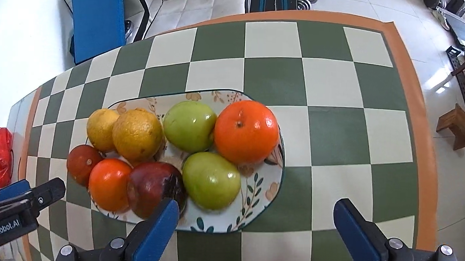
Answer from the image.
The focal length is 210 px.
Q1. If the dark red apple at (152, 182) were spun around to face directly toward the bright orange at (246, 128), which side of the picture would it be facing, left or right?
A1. Right.

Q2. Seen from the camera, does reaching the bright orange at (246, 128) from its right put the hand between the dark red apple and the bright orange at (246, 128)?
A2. No.

